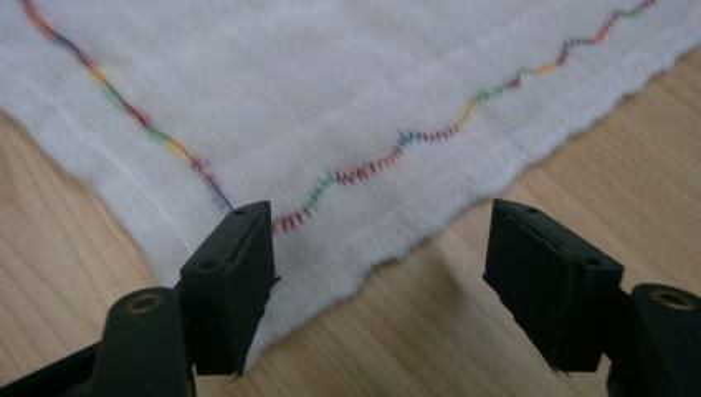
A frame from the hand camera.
* **point [324, 78] depth estimate (centimeters):** 13
* **larger camera distance point [586, 262] or point [182, 189]:** point [182, 189]
* **straight-line distance point [152, 98] to point [589, 159] (centimeters):** 16
* **point [384, 283] depth (centimeters):** 11
* **point [384, 283] to point [367, 134] straight line (centimeters):** 5
* **depth at point [589, 159] (centimeters):** 14
* **point [367, 134] camera range (centimeters):** 13
* **point [152, 98] depth (from camera) (centimeters):** 12
